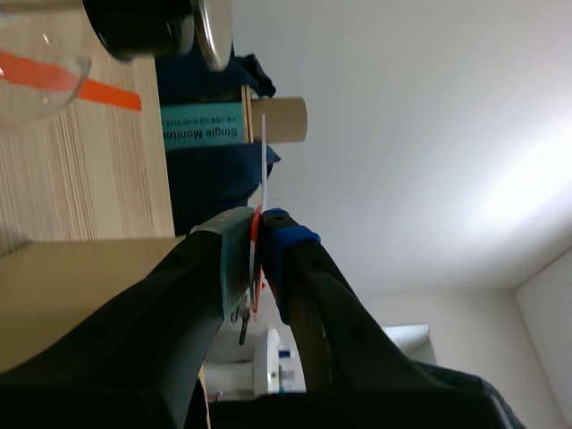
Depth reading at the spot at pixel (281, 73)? By my estimate, the spot at pixel (281, 73) is 957 mm from the camera.
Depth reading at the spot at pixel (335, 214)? By my estimate, the spot at pixel (335, 214) is 1566 mm from the camera.
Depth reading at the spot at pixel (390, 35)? By my estimate, the spot at pixel (390, 35) is 870 mm from the camera.
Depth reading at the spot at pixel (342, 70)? By my estimate, the spot at pixel (342, 70) is 951 mm from the camera.
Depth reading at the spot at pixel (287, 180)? By my estimate, the spot at pixel (287, 180) is 1351 mm from the camera.
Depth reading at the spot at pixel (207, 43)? By my estimate, the spot at pixel (207, 43) is 109 mm from the camera.
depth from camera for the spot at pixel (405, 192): The spot at pixel (405, 192) is at a depth of 1430 mm.
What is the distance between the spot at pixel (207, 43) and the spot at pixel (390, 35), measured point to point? The actual distance between the spot at pixel (207, 43) and the spot at pixel (390, 35) is close to 899 mm.
